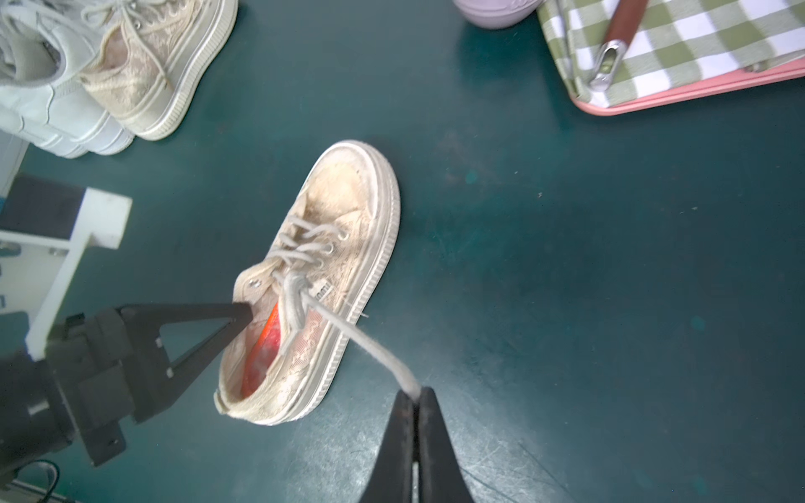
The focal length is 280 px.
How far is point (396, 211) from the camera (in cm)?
27.1
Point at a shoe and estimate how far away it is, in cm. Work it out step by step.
Location: (320, 271)
Edges: (259, 263), (362, 308)
Size in the image = √((362 − 259)² + (308 − 263)²) = 112 px
Physical size ≈ 9.7 cm
Depth = focal length × physical size / size in the image = 280 × 9.7 / 112 = 24.2 cm
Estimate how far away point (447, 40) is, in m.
0.338
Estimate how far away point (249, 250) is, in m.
0.331
